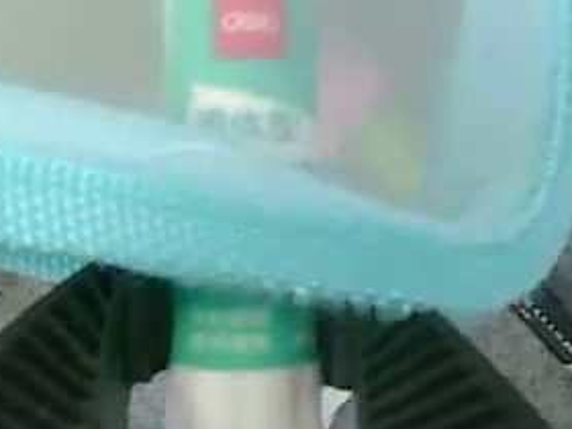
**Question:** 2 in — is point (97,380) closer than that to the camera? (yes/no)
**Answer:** No.

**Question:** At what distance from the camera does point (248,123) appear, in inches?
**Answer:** Roughly 4.7 in.

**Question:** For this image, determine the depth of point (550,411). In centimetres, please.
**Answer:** Roughly 24.6 cm.

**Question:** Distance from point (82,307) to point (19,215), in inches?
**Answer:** That's roughly 0.5 in.

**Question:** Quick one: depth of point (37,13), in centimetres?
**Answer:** Its depth is about 18.8 cm.

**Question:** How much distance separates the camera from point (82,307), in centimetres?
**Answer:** 11.4 cm, roughly.

